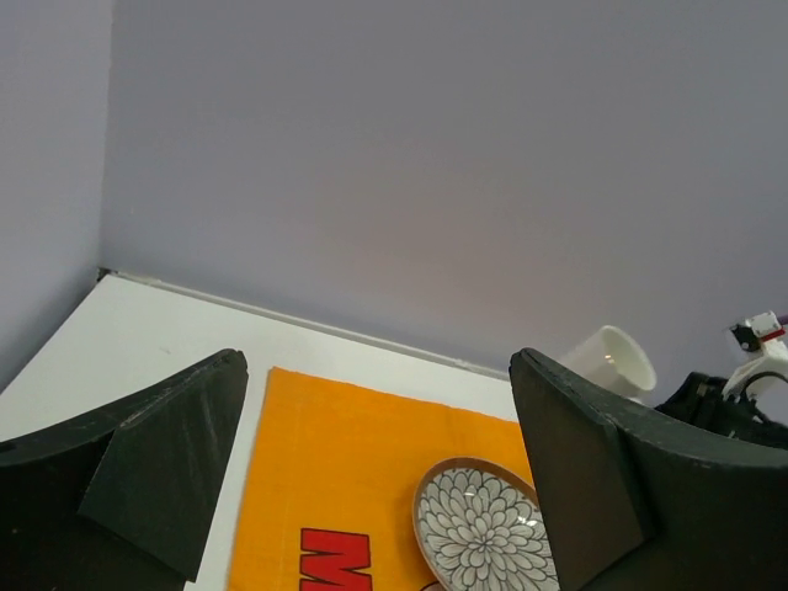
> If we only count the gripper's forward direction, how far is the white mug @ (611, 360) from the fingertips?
17.9 centimetres
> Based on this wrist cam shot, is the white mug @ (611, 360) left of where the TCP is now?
no
